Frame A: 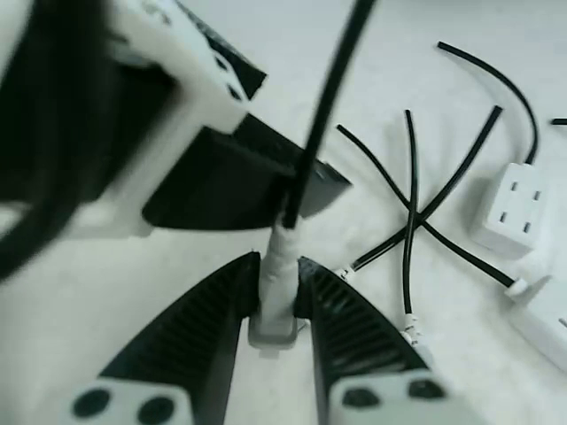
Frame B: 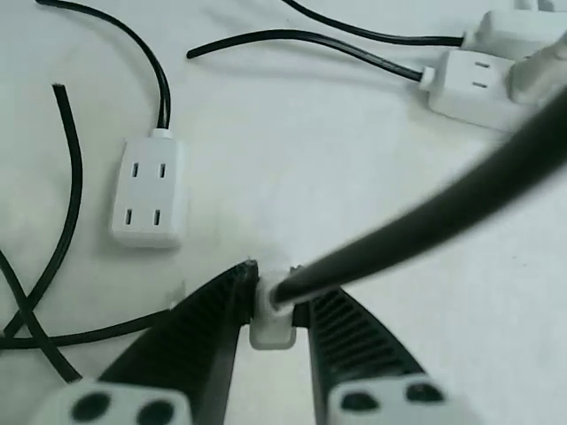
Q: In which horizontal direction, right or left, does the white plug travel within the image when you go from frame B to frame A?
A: right
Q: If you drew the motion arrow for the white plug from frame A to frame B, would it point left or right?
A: left
